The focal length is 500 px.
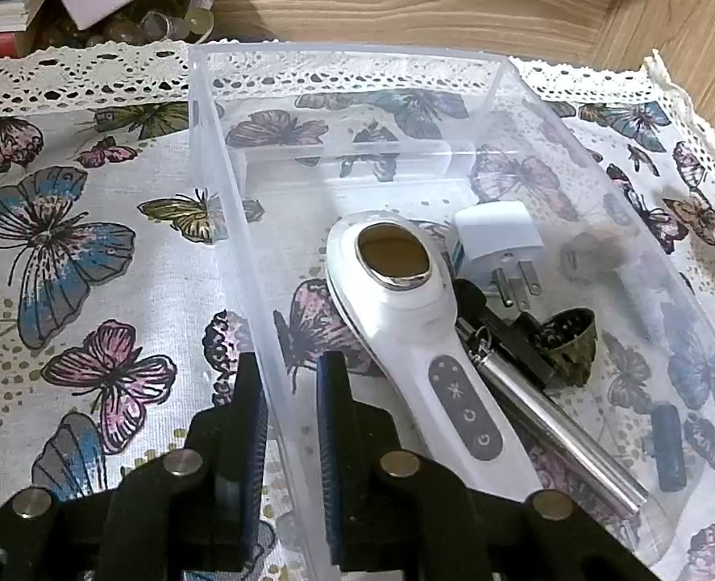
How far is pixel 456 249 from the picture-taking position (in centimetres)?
21.9

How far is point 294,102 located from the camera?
22.0 cm

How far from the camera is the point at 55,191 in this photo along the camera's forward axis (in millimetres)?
203

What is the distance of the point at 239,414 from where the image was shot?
9.5 cm

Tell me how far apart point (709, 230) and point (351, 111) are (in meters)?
0.31

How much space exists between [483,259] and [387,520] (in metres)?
0.15

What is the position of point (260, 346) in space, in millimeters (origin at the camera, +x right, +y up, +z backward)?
(-22, -13, -114)

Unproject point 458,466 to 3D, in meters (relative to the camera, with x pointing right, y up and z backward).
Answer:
(0.035, -0.060, -0.159)

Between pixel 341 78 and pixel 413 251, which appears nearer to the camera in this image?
pixel 413 251

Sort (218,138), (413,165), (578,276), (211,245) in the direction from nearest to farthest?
(218,138) → (211,245) → (578,276) → (413,165)

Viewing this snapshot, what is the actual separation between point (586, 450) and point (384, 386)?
89 millimetres

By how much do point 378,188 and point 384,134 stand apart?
0.03 metres

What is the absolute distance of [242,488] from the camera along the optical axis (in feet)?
0.25

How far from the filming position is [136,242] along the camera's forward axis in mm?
202

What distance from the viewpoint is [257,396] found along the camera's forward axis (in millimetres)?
101

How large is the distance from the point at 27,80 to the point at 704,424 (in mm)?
400

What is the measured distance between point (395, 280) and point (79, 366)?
0.403ft

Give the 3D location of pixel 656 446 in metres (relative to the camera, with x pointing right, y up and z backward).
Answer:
(0.147, -0.078, -0.201)

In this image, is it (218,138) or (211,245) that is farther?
(211,245)

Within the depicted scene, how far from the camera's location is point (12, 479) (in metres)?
0.13

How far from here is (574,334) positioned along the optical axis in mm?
199

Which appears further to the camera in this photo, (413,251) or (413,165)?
(413,165)

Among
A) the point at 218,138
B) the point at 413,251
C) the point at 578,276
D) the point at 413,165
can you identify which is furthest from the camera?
the point at 413,165
